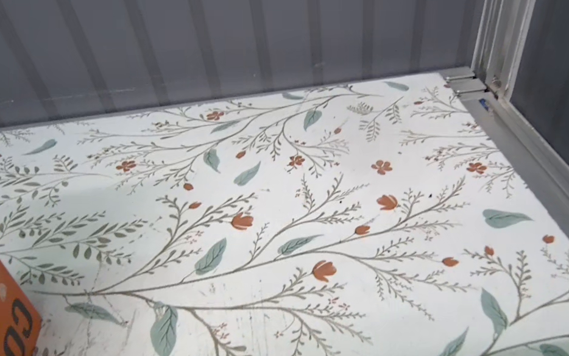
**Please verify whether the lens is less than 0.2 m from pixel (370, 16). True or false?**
false

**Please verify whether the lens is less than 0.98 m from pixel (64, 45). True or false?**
true

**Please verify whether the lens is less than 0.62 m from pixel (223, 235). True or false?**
true

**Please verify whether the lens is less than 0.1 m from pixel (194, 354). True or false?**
false

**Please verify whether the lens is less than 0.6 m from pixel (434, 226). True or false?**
true

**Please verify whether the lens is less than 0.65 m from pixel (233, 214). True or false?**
true

